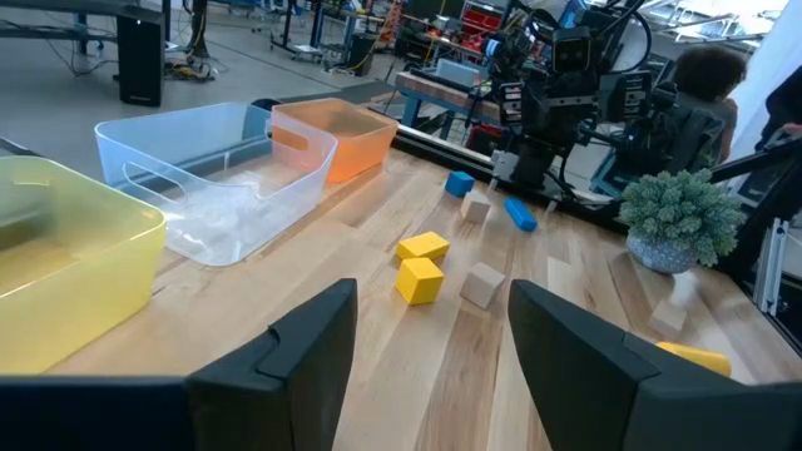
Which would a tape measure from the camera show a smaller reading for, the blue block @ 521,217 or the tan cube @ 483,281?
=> the tan cube
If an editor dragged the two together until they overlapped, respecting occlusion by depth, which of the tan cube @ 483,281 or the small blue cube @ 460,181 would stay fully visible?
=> the tan cube
